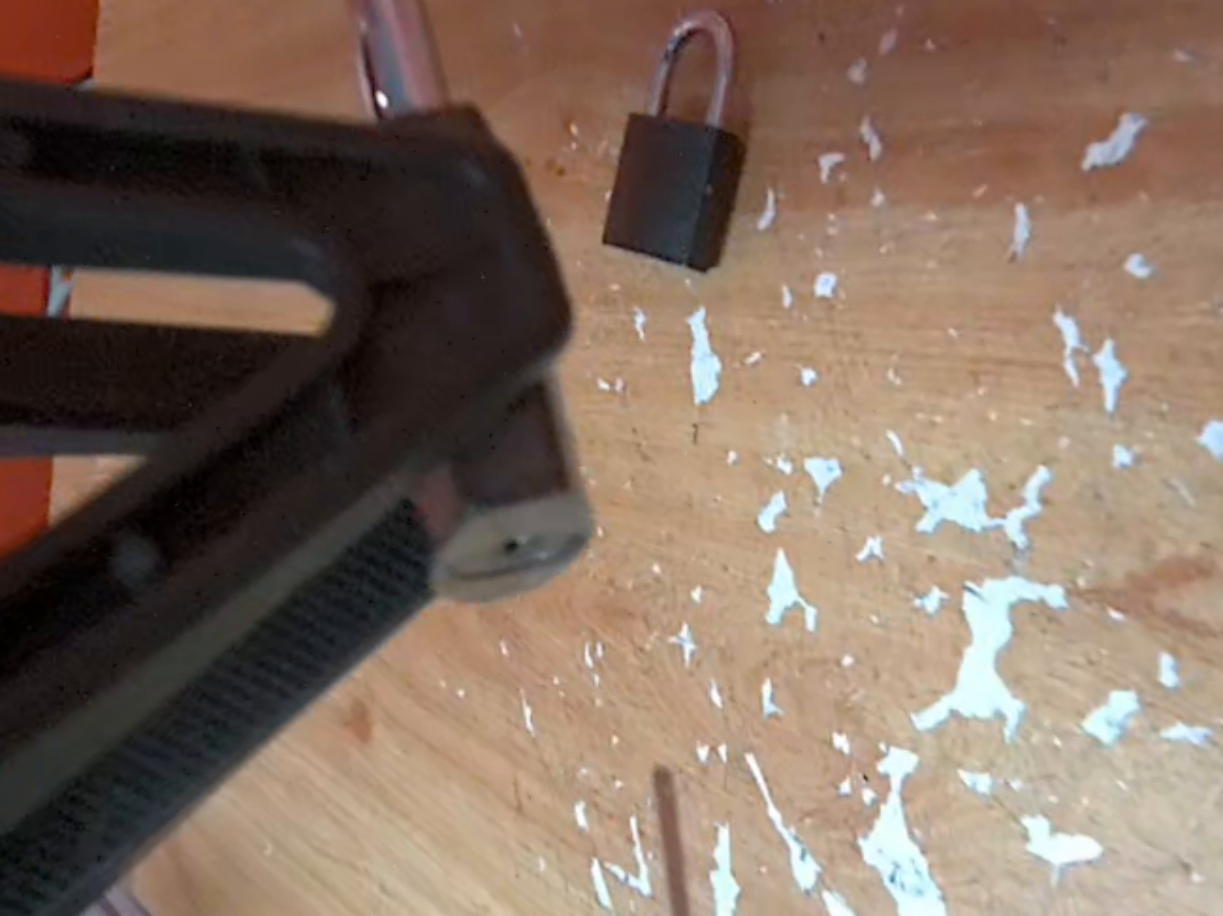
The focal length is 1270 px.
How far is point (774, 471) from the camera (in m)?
0.260
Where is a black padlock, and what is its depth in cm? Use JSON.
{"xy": [674, 190], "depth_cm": 27.4}
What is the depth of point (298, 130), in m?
0.083
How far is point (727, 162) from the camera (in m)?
0.269
